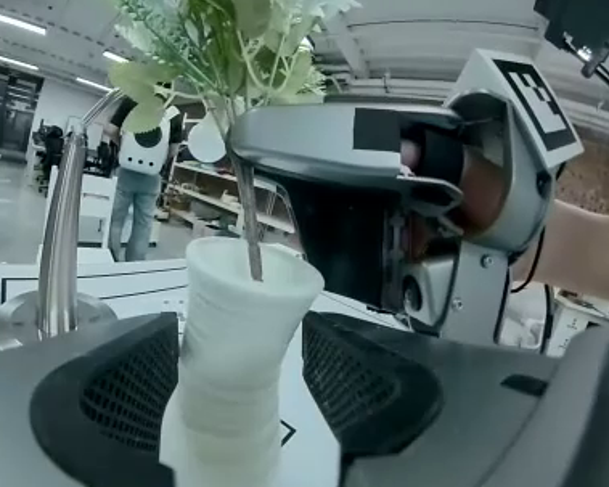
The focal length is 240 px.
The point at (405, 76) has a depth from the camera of 2.7 m.
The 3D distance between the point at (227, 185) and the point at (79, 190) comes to 3.8 m.
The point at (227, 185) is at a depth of 3.7 m.
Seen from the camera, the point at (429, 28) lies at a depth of 1.7 m.
